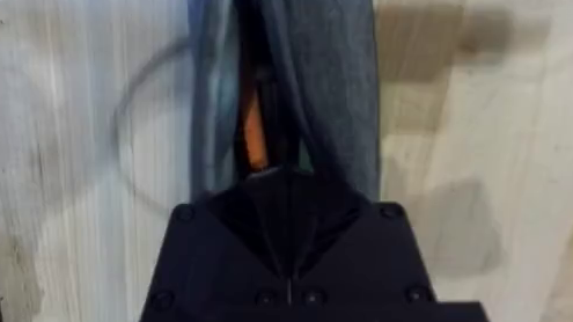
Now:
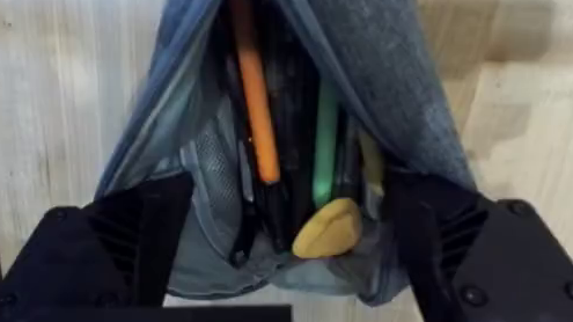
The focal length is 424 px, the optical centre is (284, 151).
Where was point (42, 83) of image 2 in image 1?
[34, 80]
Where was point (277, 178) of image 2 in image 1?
[266, 163]
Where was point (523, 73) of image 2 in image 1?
[492, 60]
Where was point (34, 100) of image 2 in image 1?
[26, 96]
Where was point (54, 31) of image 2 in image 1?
[46, 28]
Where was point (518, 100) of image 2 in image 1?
[488, 85]
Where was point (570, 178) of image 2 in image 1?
[538, 158]
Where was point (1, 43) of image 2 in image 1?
out of view
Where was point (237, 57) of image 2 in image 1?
moved
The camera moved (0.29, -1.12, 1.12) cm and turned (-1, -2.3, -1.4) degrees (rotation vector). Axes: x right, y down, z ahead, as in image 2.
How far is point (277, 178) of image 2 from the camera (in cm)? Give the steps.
In image 1: (266, 163)
Lens distortion: small
With the camera's turn undone = (266, 163) rotated by (1, 2.3, 1.4) degrees = (283, 155)
Shift in y = 155 - 178 = -23 px
Pixels from centre = 155 - 151 = 4 px
Depth = (focal length * move down - pixels from centre * move ahead) / shift = (424 * (-1.12) - 4 * 1.12) / (-23) = (-474.88 - 4.48) / (-23) = -479.36 / (-23) = 20.8 cm
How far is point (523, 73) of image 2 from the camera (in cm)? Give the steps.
In image 1: (492, 60)
Lens distortion: small
With the camera's turn undone = (492, 60) rotated by (1, 2.3, 1.4) degrees = (517, 56)
Shift in y = 56 - 73 = -17 px
Pixels from centre = 56 - 151 = -95 px
Depth = (focal length * move down - pixels from centre * move ahead) / shift = (424 * (-1.12) - (-95) * 1.12) / (-17) = (-474.88 - (-106.4)) / (-17) = -368.48 / (-17) = 21.7 cm
